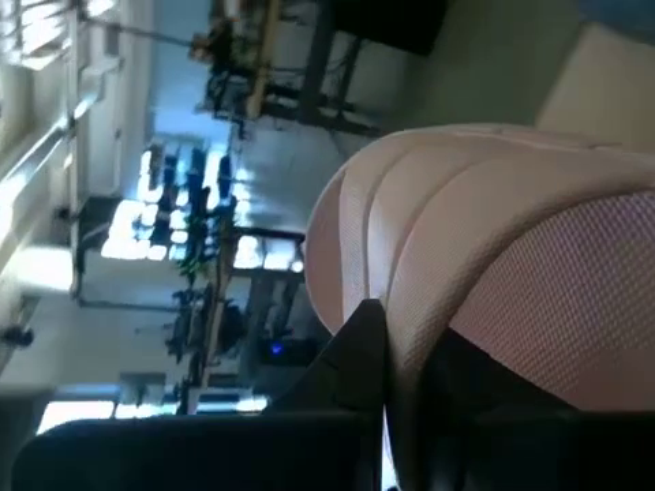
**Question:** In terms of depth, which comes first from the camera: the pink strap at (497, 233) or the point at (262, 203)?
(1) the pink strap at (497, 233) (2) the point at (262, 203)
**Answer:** (1) the pink strap at (497, 233)

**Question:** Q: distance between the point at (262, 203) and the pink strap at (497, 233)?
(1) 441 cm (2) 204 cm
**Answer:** (1) 441 cm

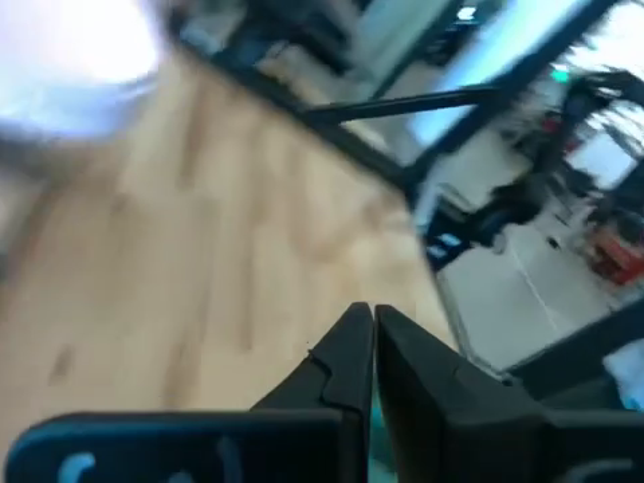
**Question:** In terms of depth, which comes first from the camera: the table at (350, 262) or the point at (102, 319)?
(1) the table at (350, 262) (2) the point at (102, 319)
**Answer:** (2) the point at (102, 319)

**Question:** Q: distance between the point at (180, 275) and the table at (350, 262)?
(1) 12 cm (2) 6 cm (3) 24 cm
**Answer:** (3) 24 cm

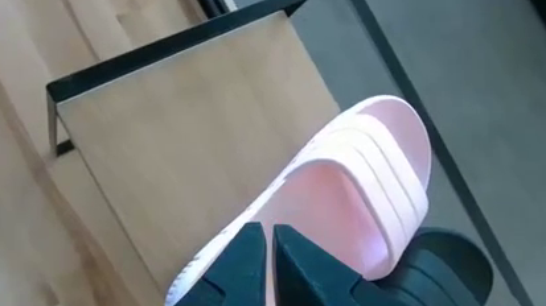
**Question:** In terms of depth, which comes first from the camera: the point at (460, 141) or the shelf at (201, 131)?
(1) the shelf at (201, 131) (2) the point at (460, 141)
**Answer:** (1) the shelf at (201, 131)

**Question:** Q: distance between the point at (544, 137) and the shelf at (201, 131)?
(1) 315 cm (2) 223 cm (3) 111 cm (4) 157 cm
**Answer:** (2) 223 cm

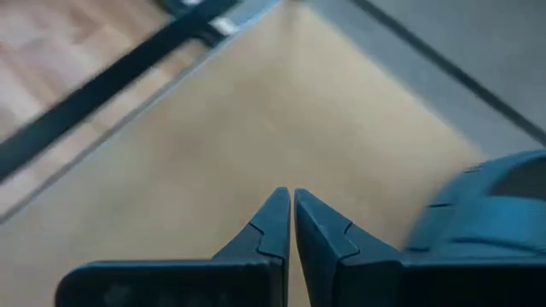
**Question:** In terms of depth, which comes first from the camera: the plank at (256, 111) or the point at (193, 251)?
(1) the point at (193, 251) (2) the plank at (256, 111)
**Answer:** (1) the point at (193, 251)

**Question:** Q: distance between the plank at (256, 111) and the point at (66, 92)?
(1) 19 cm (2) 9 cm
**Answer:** (1) 19 cm

